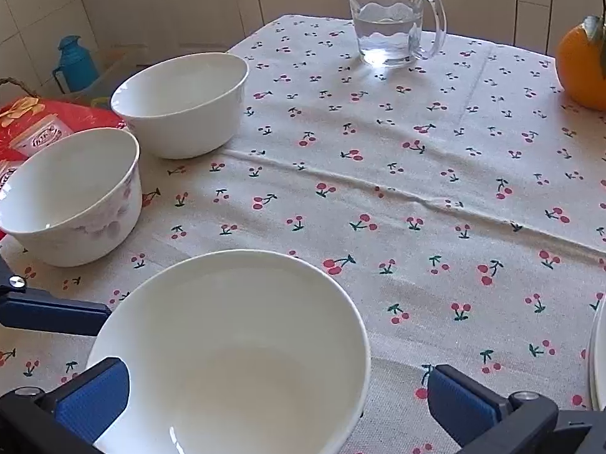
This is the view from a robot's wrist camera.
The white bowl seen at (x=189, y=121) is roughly 0.086 m across.
